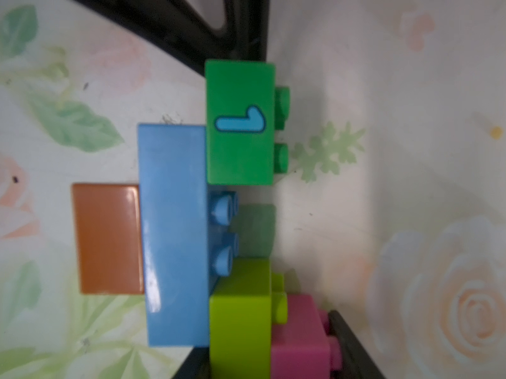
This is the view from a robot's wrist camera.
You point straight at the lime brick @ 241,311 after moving 12 millimeters to the left and 25 millimeters up.
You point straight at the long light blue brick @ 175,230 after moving 32 millimeters to the left and 50 millimeters up.
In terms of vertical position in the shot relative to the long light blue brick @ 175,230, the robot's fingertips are further down.
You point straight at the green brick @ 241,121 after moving 12 millimeters to the left and 78 millimeters up.
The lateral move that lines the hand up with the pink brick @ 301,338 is 8 millimeters to the right.
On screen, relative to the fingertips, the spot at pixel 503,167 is higher.
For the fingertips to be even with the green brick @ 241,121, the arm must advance 7 millimeters.
